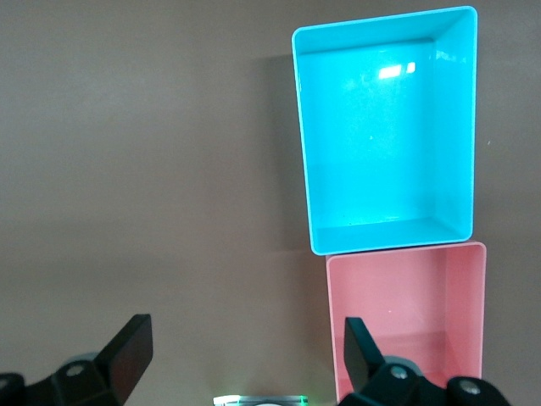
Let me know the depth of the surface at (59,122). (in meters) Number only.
0.565
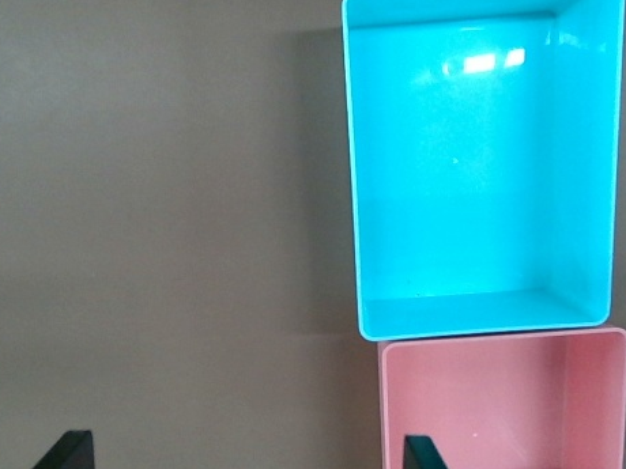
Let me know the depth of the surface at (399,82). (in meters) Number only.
0.567
